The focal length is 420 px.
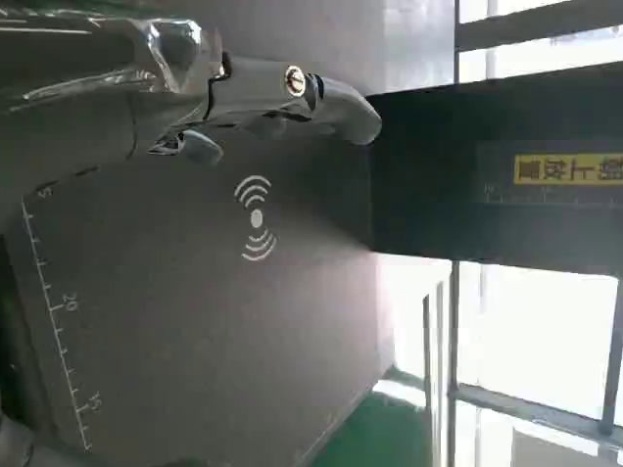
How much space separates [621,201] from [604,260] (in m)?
0.04

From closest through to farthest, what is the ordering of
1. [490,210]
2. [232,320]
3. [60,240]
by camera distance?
[60,240] → [232,320] → [490,210]

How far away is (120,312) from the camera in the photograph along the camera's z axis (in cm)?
18.2

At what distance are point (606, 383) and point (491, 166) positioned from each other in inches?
100.23

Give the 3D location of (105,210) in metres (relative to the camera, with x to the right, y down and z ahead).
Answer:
(-0.088, -0.010, 0.173)

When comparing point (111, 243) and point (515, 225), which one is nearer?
point (111, 243)

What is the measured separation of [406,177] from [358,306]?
0.13 metres

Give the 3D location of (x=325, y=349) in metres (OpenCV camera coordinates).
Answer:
(0.011, 0.098, 0.358)

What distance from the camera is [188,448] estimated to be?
0.22 metres

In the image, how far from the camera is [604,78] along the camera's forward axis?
28.5cm

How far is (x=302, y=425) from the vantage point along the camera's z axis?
0.33 m

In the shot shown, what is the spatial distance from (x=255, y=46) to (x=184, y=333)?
176mm

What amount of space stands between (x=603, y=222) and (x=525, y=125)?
8.6 centimetres

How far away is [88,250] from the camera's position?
16.7cm

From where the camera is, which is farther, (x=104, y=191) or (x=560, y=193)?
(x=560, y=193)

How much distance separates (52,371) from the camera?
157mm

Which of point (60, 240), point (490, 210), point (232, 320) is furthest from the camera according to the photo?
point (490, 210)

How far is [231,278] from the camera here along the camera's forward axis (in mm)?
247

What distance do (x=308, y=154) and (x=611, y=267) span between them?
230mm

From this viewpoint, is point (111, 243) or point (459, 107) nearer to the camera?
point (111, 243)

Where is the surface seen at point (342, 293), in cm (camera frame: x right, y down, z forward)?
(2.7, 5.3, 37.8)

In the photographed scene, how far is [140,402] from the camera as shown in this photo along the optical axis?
194mm

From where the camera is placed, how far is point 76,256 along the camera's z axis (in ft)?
0.54
